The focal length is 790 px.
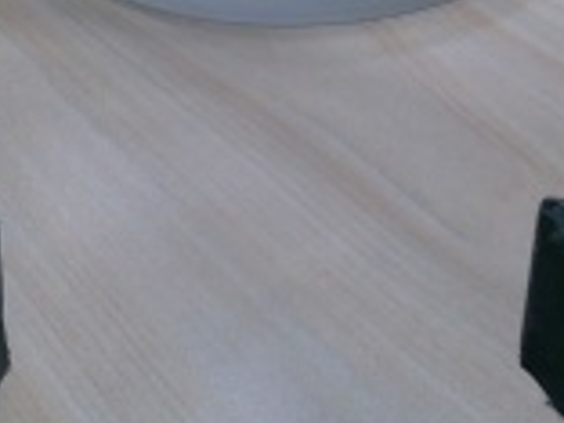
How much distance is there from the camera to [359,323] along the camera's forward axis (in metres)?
0.17

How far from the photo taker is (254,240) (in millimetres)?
181

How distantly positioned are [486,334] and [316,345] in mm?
35

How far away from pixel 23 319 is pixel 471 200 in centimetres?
10.5

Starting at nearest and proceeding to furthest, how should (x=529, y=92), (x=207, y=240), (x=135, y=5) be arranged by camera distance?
1. (x=207, y=240)
2. (x=529, y=92)
3. (x=135, y=5)

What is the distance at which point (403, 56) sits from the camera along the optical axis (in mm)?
214

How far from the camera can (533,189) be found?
0.617ft

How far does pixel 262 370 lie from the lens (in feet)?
0.53

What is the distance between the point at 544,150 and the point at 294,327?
0.08 m

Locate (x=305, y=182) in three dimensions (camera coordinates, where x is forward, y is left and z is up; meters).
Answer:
(0.190, -0.005, 0.007)

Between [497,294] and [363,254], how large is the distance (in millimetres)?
29

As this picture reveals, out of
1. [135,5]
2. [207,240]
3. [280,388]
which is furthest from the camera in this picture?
[135,5]

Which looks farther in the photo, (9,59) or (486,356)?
(9,59)

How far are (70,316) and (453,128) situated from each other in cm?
10.3

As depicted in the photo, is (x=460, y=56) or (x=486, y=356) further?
(x=460, y=56)

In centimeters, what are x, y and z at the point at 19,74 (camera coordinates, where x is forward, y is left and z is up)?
(21.4, 7.4, 3.9)

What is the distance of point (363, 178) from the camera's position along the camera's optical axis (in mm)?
191

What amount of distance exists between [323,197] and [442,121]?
38mm

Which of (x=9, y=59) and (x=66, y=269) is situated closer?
(x=66, y=269)

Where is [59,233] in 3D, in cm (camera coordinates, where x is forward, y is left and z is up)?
(18.3, 5.3, -0.5)

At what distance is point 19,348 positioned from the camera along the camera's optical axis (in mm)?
165

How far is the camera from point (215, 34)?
0.22 metres

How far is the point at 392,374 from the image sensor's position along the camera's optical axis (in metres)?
0.16
